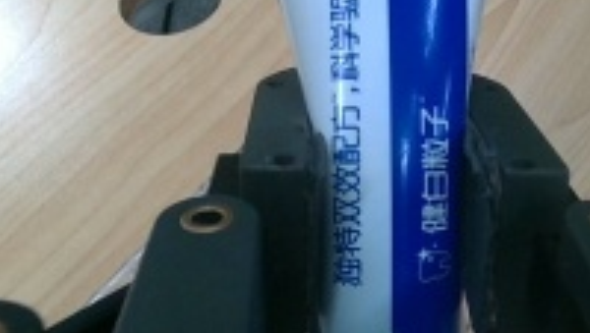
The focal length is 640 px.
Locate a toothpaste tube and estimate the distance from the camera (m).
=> (396,75), 0.087 metres
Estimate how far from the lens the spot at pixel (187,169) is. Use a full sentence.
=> As far as I can tell, the spot at pixel (187,169) is 0.254 metres from the camera.
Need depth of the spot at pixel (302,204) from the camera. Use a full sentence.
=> The distance between the lens and the spot at pixel (302,204) is 0.082 metres.
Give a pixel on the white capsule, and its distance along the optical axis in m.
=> I can't tell, because I don't see any white capsule.
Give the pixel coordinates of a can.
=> No can in view, so I can't say.
